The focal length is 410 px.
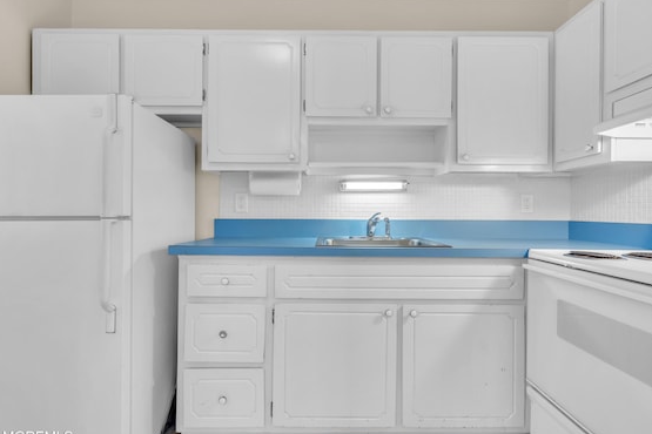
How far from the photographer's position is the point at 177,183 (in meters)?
2.20

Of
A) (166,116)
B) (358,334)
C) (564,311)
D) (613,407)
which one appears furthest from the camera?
(166,116)

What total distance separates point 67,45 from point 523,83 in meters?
2.46

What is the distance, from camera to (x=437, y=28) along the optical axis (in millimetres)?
2500

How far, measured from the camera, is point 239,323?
1.88 meters

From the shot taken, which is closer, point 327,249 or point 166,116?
point 327,249

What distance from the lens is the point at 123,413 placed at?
5.44ft

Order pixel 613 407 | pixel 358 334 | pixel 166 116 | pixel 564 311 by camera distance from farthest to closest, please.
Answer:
pixel 166 116 → pixel 358 334 → pixel 564 311 → pixel 613 407

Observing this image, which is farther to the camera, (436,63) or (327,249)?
(436,63)

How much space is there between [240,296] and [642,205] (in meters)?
1.95

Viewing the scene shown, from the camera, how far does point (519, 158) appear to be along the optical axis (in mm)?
2176

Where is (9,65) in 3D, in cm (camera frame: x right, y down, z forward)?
(-161, -78, 209)

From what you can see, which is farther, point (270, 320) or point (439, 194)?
point (439, 194)

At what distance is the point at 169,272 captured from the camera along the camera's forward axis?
82.0 inches

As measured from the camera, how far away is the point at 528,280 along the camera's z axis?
6.04ft

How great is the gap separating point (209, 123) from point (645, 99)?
1.93 m

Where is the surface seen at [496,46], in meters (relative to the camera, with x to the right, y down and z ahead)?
(0.92, -0.92, 2.16)

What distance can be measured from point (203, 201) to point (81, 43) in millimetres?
1058

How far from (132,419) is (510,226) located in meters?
2.21

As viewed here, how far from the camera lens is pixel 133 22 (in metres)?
2.51

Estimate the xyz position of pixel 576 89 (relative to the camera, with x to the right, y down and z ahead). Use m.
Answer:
(1.20, -0.61, 1.94)

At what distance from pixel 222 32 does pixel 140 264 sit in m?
1.29

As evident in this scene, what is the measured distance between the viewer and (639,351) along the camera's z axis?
119 centimetres
